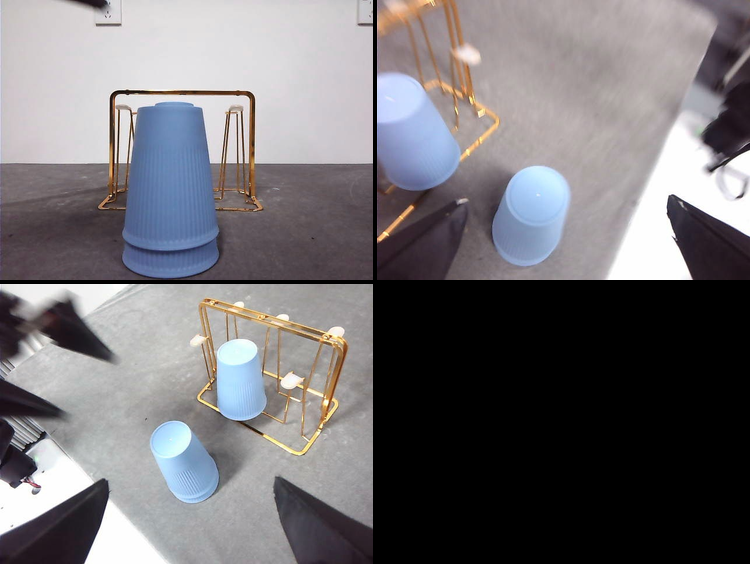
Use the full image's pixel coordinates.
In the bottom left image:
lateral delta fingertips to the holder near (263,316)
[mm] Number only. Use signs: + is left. -97
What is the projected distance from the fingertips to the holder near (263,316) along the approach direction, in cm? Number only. 27.9
